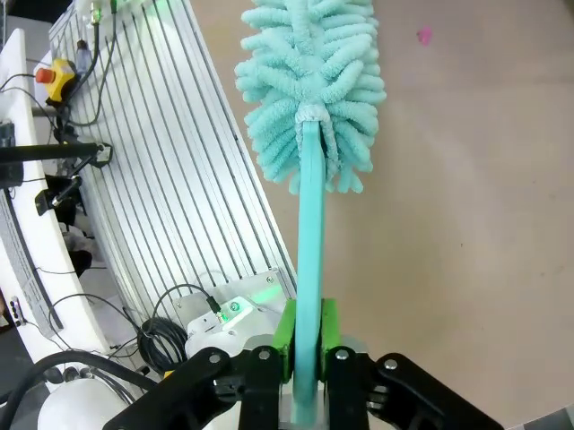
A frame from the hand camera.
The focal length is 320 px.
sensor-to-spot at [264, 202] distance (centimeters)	50.8
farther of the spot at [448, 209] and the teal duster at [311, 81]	spot at [448, 209]
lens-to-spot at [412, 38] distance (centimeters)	26.5
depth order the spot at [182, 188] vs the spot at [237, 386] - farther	spot at [182, 188]
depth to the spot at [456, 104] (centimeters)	26.5
